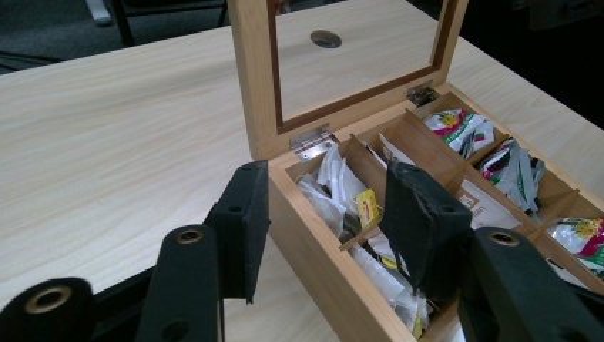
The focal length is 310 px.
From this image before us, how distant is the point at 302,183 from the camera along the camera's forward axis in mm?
221

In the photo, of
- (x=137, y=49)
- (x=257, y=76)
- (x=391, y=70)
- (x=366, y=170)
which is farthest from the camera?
(x=137, y=49)

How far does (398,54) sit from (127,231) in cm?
27.7

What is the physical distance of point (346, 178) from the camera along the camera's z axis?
232mm

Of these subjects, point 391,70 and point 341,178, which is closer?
point 341,178

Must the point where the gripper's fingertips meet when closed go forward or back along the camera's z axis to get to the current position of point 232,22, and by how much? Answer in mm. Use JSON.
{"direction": "forward", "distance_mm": 56}

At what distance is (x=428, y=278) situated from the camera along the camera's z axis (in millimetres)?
76

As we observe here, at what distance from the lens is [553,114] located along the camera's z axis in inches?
17.61

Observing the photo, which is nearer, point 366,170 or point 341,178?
point 341,178

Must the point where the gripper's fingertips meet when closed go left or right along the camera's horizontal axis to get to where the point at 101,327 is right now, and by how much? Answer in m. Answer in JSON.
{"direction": "left", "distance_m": 0.049}

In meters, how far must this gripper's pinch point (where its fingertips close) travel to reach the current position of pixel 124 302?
0.07

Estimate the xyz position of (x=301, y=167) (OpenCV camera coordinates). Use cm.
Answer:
(-0.1, -0.3, 23.1)

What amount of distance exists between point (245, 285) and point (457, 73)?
0.50m

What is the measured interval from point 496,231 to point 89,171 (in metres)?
0.31

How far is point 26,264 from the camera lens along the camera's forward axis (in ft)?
0.74

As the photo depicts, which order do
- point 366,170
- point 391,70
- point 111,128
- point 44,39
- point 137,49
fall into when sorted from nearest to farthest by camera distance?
point 366,170 < point 391,70 < point 111,128 < point 137,49 < point 44,39

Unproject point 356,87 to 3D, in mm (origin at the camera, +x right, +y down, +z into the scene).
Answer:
(46, -70, 259)

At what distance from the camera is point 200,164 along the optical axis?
0.985 feet

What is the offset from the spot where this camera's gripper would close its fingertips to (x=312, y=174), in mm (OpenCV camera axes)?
(-1, -5, 125)

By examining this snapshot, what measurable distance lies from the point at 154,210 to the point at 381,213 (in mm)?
190

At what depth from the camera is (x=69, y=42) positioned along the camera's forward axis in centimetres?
130.7

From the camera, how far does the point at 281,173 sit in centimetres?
21.8

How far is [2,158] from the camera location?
270 millimetres

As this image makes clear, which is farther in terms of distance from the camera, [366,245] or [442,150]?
[442,150]

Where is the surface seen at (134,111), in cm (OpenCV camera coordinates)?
(-17.7, -6.3, 32.6)

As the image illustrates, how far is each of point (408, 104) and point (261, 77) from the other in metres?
0.16

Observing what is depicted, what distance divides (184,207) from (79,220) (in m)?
0.08
